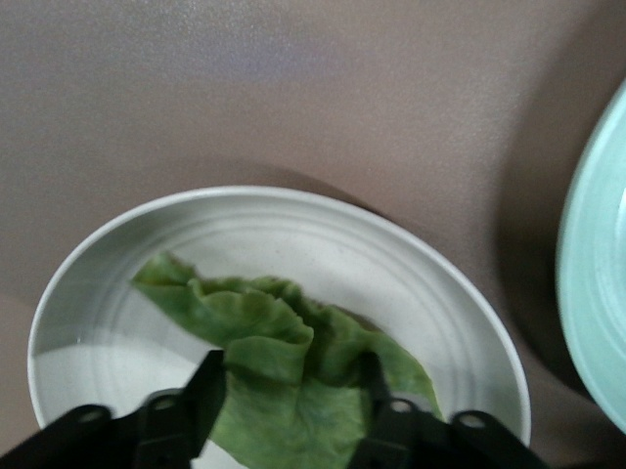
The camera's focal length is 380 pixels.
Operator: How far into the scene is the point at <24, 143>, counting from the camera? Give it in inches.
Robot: Approx. 5.9 in.
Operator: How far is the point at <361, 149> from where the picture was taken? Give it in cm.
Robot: Approx. 13.4 cm.
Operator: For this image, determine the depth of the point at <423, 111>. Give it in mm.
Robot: Approx. 127 mm.
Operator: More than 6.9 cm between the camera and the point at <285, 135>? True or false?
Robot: True.
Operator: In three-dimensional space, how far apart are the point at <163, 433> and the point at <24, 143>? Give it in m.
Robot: Approx. 0.128 m.
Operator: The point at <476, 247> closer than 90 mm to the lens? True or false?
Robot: False.
